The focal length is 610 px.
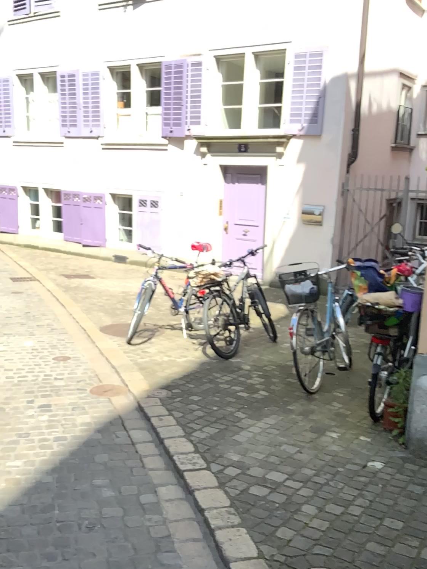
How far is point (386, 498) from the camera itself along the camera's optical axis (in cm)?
320

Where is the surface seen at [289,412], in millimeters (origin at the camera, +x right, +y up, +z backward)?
(549, -927, -4426)

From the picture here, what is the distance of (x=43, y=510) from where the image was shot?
2946 millimetres

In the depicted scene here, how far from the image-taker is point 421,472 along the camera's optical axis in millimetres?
3578

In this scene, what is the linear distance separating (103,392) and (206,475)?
1.57 meters

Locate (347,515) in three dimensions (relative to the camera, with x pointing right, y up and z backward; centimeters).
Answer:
(65, -112, -298)

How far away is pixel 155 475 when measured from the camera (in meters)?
3.35

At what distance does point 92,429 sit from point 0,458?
635mm

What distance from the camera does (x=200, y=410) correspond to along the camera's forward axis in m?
4.37

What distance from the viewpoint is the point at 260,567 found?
252cm

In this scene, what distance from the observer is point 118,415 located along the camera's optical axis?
4224mm

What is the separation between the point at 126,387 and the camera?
482 cm

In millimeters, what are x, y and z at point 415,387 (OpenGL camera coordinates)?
(1257, -640, -3842)

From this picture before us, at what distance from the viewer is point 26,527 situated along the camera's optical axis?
2786mm
